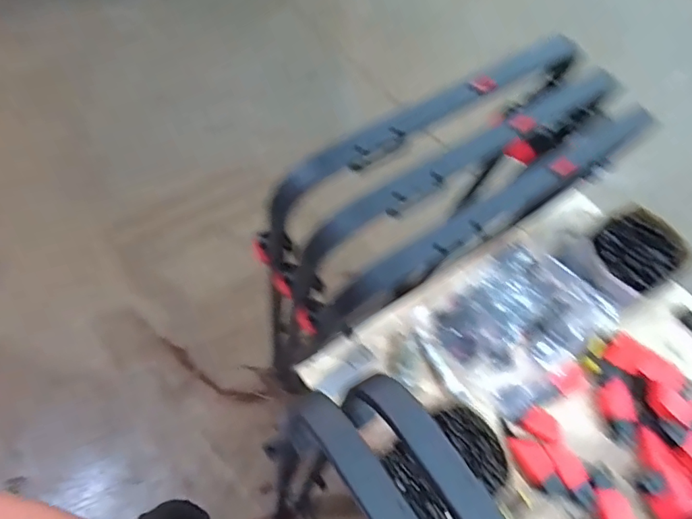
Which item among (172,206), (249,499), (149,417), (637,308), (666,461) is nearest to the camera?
(666,461)

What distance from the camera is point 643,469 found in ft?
2.179

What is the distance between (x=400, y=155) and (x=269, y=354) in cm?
106.2

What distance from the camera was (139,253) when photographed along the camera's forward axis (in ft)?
5.816

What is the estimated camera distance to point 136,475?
1347mm

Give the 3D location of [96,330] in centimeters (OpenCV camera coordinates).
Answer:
(-78.4, 22.3, 154.5)

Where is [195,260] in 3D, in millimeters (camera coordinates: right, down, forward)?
(-481, 3, 1571)

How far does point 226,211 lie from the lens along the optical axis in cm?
166.7

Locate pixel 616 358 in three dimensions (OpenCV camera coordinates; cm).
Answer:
(39.9, 14.6, 72.8)

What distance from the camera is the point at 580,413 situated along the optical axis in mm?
701

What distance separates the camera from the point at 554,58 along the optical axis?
61.7 cm

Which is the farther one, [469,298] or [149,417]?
[149,417]

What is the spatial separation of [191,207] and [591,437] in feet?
4.540

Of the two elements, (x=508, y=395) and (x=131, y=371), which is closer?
(x=508, y=395)

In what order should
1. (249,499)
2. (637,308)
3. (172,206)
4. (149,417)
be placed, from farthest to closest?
(172,206), (149,417), (249,499), (637,308)

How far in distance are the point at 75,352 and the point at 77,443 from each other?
269 millimetres

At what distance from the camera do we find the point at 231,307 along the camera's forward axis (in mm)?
1535

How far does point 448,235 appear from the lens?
0.482 metres

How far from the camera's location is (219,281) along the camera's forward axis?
60.25 inches

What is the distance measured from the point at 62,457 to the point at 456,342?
124.5cm

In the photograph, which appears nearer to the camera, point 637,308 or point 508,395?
point 508,395

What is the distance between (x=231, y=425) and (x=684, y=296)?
1152mm

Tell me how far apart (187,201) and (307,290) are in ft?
3.806
